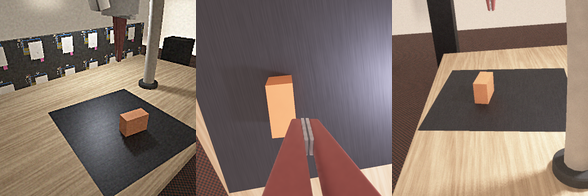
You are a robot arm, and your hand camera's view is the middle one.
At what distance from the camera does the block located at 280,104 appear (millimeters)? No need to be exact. 297 mm
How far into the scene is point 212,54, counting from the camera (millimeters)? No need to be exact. 331 mm
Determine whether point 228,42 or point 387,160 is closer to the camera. Point 228,42
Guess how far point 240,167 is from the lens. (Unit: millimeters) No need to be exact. 392 mm
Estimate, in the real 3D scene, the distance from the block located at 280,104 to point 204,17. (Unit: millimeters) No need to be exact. 173 mm
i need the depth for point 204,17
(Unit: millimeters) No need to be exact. 315 mm
